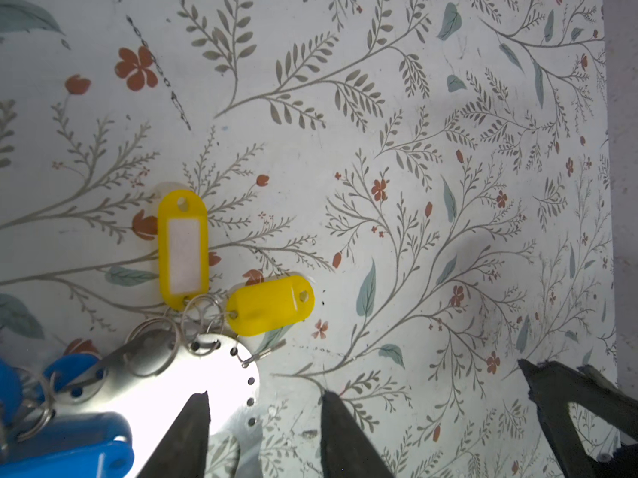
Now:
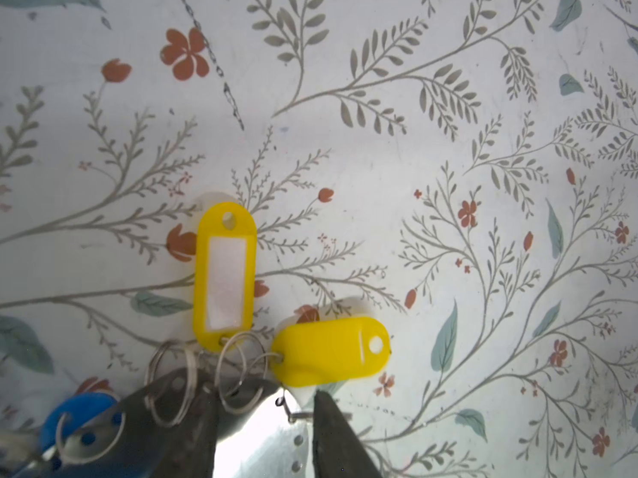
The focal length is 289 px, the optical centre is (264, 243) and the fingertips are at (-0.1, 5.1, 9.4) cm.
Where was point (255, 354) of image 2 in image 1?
[213, 311]
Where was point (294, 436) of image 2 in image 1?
[248, 377]
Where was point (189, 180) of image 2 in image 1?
[147, 173]
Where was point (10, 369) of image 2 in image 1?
[7, 337]
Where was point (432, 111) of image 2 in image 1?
[345, 109]
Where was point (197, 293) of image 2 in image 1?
[161, 265]
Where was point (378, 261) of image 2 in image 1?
[309, 231]
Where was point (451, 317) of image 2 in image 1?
[370, 273]
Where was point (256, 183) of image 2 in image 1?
[204, 173]
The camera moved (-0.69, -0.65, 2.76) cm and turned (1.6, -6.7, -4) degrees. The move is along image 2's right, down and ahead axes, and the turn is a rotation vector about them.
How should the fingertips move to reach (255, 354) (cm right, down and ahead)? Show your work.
In image 1: (213, 311)
Lens distortion: small
With the camera's turn undone = (213, 311) rotated by (-1.6, 6.7, 4) degrees = (242, 316)
Disparity in y = 316 - 354 = -38 px
Pixels from centre = 316 - 243 = 73 px
Depth = (focal length · move down - pixels from centre · move ahead) / disparity = (289 · (-0.65) - 73 · 2.76) / (-38) = (-187.85 - 201.48) / (-38) = -389.33 / (-38) = 10.2 cm
Right of the camera ≈ -0.3 cm
Down from the camera ≈ 3.7 cm
From the fingertips = (right, down, depth) - fingertips = (-0.3, 3.7, 10.2) - (-0.1, 5.1, 9.4) = (-0.2, -1.4, 0.8) cm
Would the fingertips close on that exact spot? maybe
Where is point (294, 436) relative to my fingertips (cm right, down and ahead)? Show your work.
In image 1: (248, 377)
Lens distortion: small
With the camera's turn undone = (248, 377) rotated by (-1.6, 6.7, 4) degrees = (272, 386)
Disparity in y = 386 - 436 = -50 px
Pixels from centre = 386 - 243 = 143 px
Depth = (focal length · move down - pixels from centre · move ahead) / disparity = (289 · (-0.65) - 143 · 2.76) / (-50) = (-187.85 - 394.68) / (-50) = -582.53 / (-50) = 11.7 cm
Right of the camera ≈ 1.3 cm
Down from the camera ≈ 7.3 cm
From the fingertips = (right, down, depth) - fingertips = (1.3, 7.3, 11.7) - (-0.1, 5.1, 9.4) = (1.4, 2.2, 2.3) cm
Would the fingertips close on that exact spot? no
